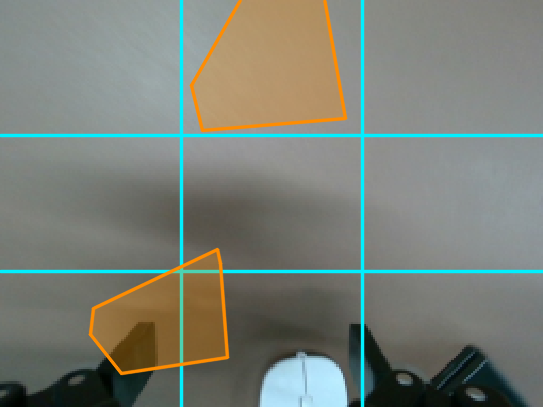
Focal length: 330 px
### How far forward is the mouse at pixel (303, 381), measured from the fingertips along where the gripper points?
Roughly 44 millimetres

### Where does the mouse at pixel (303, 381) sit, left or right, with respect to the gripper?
Right

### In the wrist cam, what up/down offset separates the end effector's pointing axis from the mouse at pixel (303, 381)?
Down 56 millimetres

